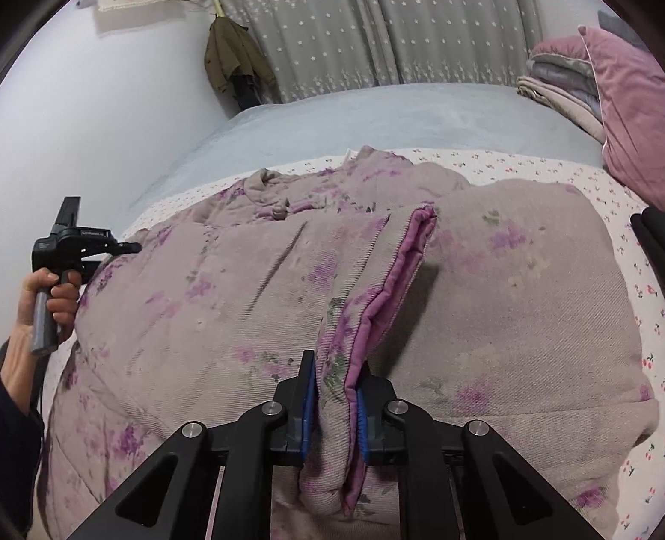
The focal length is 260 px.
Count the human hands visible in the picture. One hand
Which has more distance from the camera: the pale blue bed cover at (377,112) or the spot at (257,289)? Tell me briefly. I think the pale blue bed cover.
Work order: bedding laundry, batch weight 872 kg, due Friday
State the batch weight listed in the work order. 872 kg
How far is the pale blue bed cover at (377,112) located from the spot at (319,266)? Tell me briefly. ~52.8 cm
Is the distance from the camera to the spot at (487,106) smaller than the distance from the camera to the spot at (451,299)? True or false? False.
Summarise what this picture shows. A black gripper pinches a fold of floral fabric on a bed while a person's hand on the left holds another black gripping tool at the fabric's edge, with curtains, a hanging garment and a pink pillow behind.
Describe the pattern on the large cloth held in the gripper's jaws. It has faded purple and pink flowers with some green leaves on a greyish-beige background.
